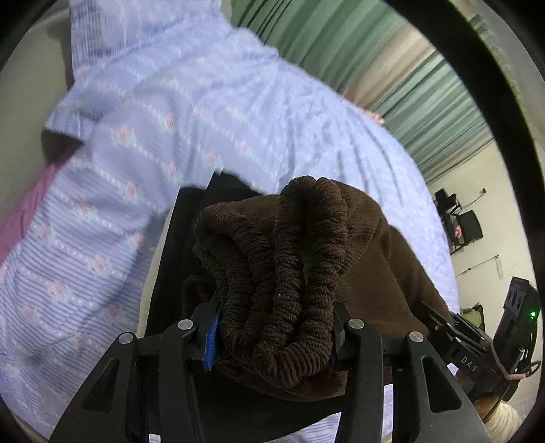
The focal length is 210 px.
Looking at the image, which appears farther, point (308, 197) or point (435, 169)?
point (435, 169)

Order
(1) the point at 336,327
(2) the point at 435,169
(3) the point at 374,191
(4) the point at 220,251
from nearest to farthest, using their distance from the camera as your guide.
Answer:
(1) the point at 336,327
(4) the point at 220,251
(3) the point at 374,191
(2) the point at 435,169

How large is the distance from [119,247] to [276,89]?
1.644 feet

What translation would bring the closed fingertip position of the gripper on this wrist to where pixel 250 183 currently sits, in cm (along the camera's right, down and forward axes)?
(-2.8, -10.8, 18.3)

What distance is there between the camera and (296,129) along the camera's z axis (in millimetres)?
490

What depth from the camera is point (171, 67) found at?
221 mm

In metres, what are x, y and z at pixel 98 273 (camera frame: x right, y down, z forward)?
(-0.181, 0.044, 0.165)

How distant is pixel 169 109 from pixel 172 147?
0.174 ft

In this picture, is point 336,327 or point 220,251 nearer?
point 336,327

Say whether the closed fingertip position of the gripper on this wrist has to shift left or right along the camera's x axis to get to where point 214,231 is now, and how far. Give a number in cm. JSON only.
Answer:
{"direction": "left", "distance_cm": 3.0}

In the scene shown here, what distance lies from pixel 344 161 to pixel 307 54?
167.8cm

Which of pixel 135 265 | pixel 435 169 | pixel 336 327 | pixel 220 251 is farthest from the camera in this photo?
pixel 435 169

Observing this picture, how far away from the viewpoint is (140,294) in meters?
0.190

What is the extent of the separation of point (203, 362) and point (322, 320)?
0.154 feet

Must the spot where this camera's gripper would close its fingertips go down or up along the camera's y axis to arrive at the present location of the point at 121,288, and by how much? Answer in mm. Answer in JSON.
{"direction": "down", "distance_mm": 26}

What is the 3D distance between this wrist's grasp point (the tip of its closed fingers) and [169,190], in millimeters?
181

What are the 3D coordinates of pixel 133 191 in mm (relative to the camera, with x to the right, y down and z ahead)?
(-153, -45, 197)

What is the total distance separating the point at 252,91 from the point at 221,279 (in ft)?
1.251

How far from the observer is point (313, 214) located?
0.295ft

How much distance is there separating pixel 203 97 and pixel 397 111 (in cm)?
233.6

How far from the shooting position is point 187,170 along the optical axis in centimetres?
24.9

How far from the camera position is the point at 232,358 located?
0.082m

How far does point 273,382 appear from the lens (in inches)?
2.62

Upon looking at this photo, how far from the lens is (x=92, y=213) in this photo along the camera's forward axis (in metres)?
0.166

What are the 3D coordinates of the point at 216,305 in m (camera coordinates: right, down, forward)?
(-0.025, 0.034, 0.091)

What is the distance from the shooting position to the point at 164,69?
21.4cm

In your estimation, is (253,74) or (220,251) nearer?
(220,251)
